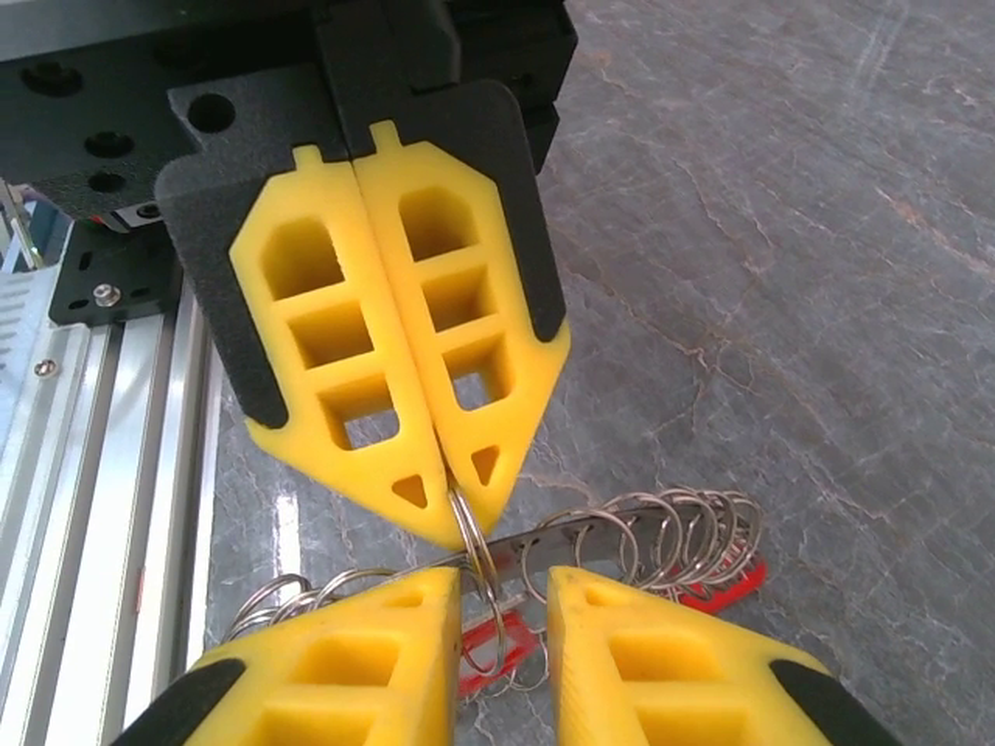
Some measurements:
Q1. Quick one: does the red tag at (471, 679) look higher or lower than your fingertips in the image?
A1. Lower

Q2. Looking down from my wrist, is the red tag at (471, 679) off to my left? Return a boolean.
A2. True

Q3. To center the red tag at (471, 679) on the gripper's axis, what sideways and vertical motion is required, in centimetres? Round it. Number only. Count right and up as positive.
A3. [-1, -13]

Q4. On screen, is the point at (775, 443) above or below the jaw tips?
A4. Above

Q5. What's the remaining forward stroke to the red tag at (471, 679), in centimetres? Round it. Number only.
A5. 8

